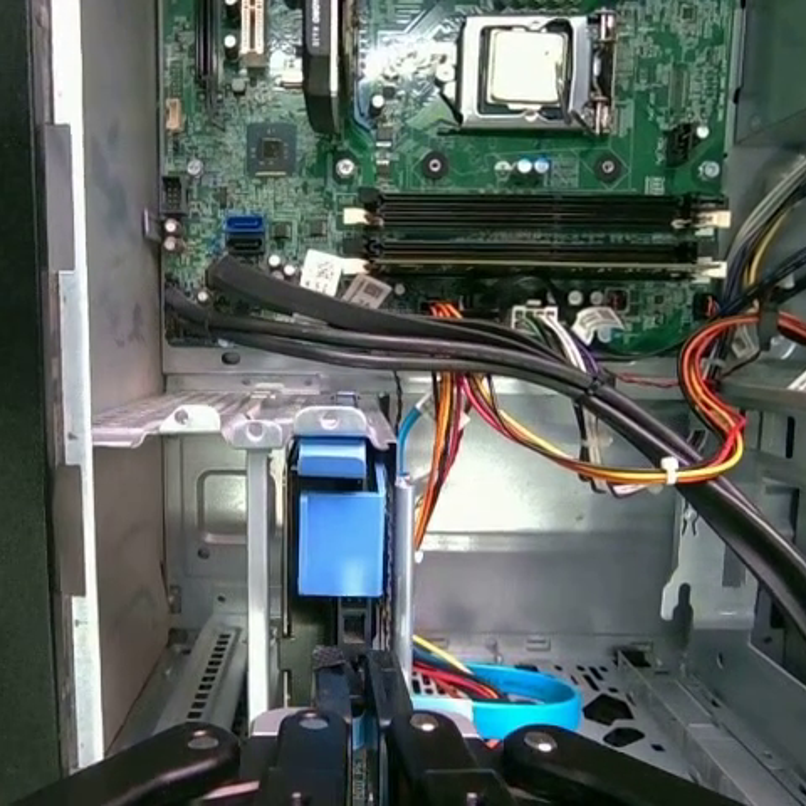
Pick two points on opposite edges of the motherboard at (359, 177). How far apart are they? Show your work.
Physical span ≈ 24.2 cm
Edge pixels: (163, 177), (722, 177)
Span in the image = 722 − 163 = 559 px
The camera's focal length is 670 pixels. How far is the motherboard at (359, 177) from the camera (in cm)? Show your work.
Depth = focal length × physical span ÷ span in the image = 670 × 24.2 ÷ 559 = 29.0 cm
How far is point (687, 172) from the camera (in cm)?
28.6
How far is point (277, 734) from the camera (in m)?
0.11
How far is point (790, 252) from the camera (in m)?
0.29
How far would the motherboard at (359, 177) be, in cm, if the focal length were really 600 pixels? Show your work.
Depth = focal length × physical span ÷ span in the image = 600 × 24.2 ÷ 559 = 26.0 cm
